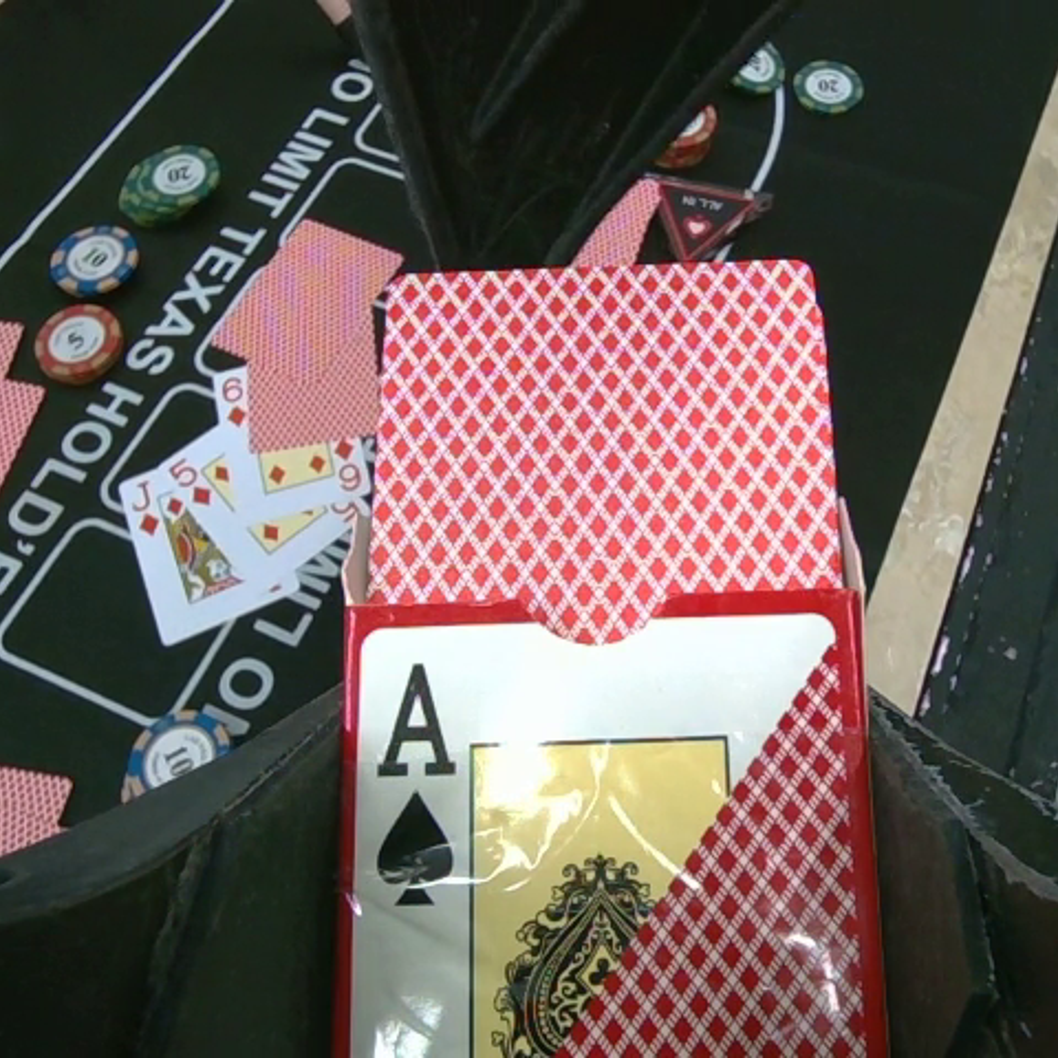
I need the width of the deck near column 596, row 441.
=> 6.0 cm
How far from the camera would you say the card box near column 596, row 882 is?
=> 10.8 cm
Based on this photo, what's the distance between the card box near column 596, row 882 and the deck near column 596, row 441?
=> 5.5 cm
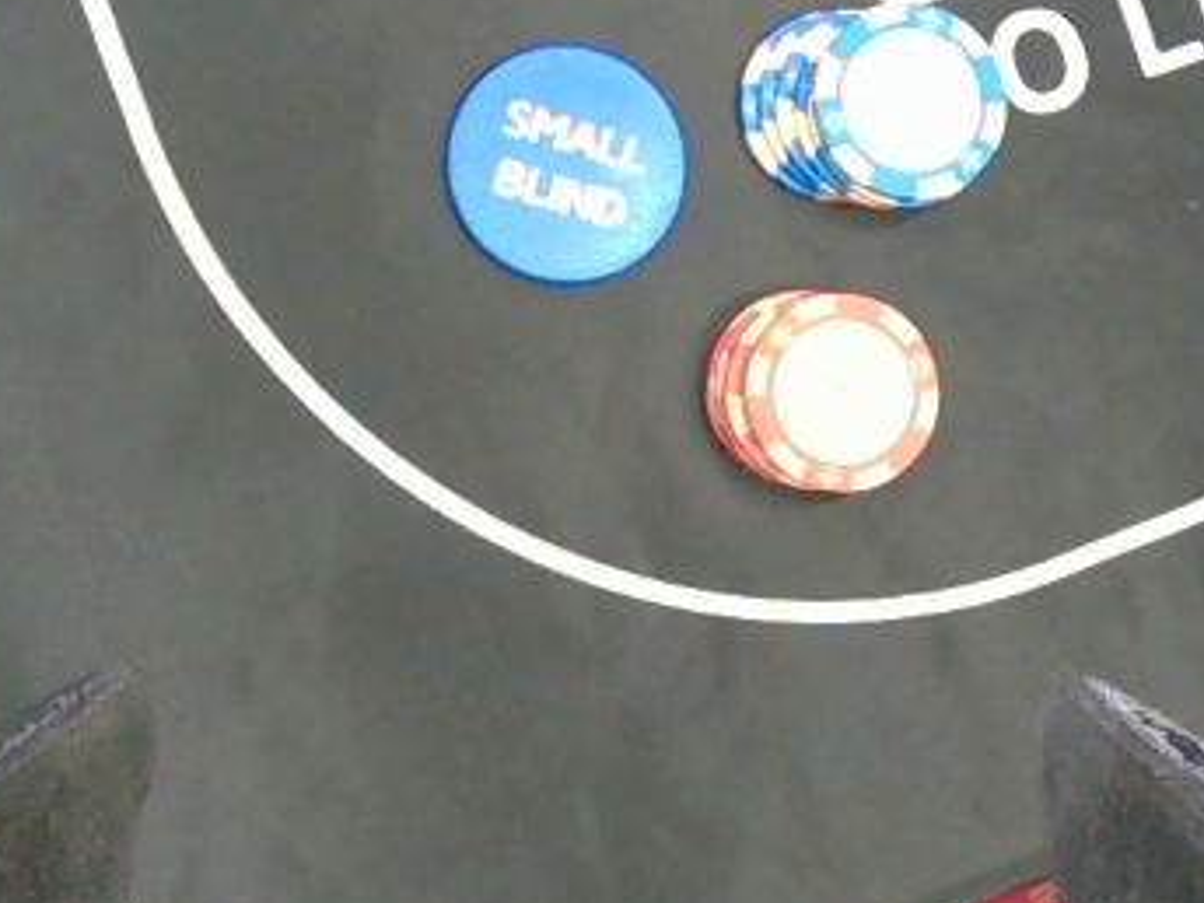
I need the width of the Small Blind button near column 568, row 162.
=> 4.9 cm
How far from the camera would you say the Small Blind button near column 568, row 162 is?
=> 30.5 cm
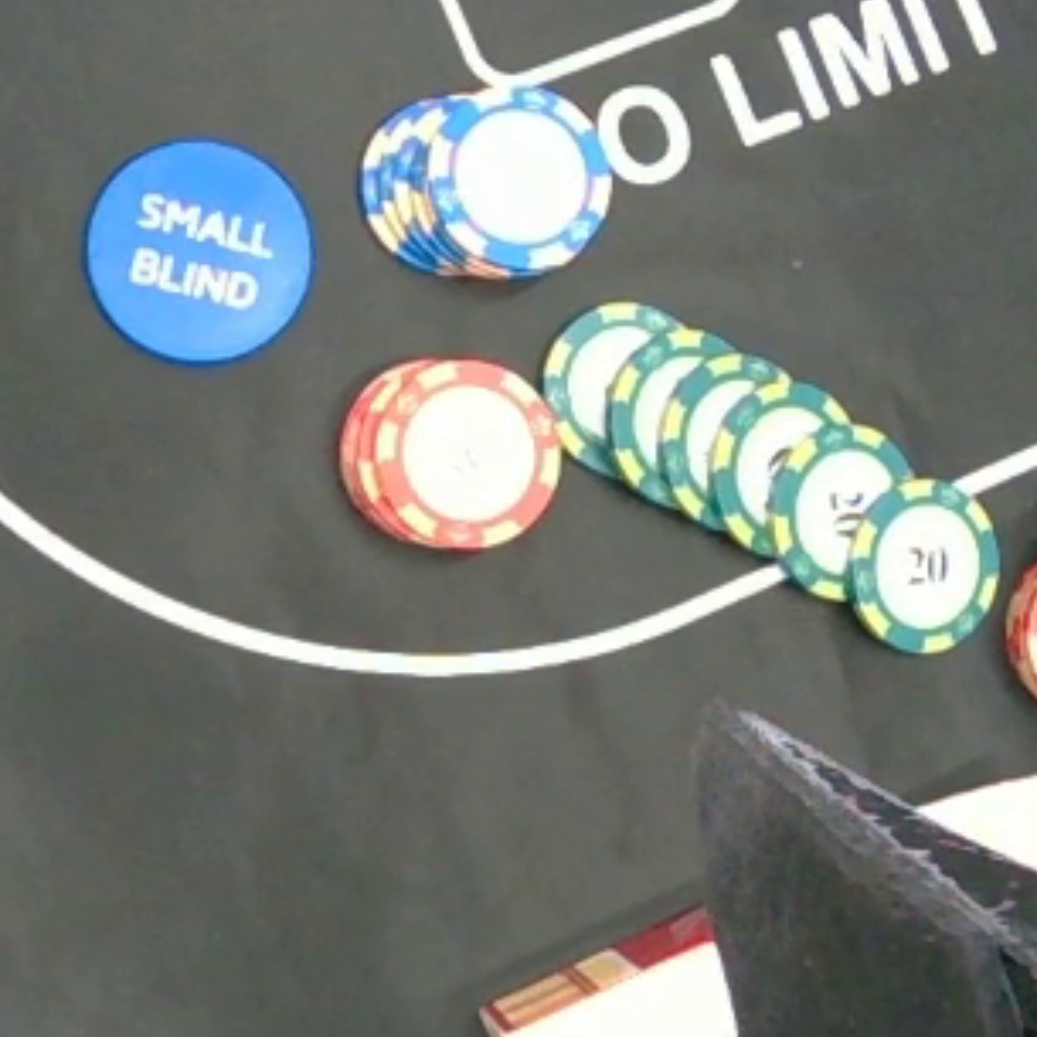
I need the width of the blue button near column 198, row 253.
=> 4.8 cm
How far from the camera would you say the blue button near column 198, row 253 is?
=> 31.6 cm
